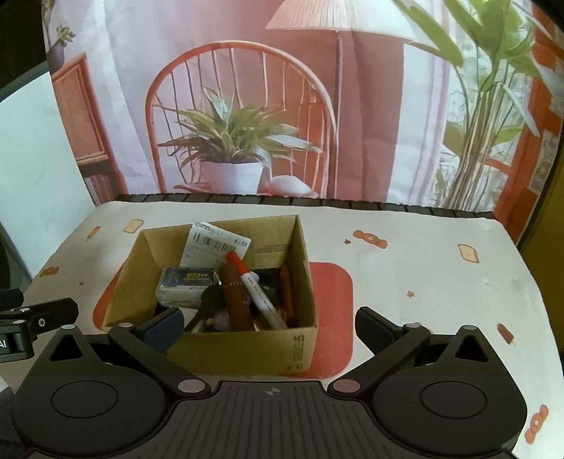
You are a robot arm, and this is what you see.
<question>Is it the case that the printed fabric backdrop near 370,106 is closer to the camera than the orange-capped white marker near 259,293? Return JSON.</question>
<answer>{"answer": false}</answer>
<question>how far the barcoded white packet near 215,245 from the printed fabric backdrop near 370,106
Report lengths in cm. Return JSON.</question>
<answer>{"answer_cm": 34.5}</answer>
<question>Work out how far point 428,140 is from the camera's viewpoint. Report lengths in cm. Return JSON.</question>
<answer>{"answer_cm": 39.3}</answer>
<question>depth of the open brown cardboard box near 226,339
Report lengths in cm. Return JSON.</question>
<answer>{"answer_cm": 20.5}</answer>
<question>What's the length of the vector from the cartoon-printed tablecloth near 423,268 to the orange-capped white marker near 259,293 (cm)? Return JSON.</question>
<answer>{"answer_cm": 25.8}</answer>
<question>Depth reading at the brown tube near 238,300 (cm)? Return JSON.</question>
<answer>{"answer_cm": 27.9}</answer>
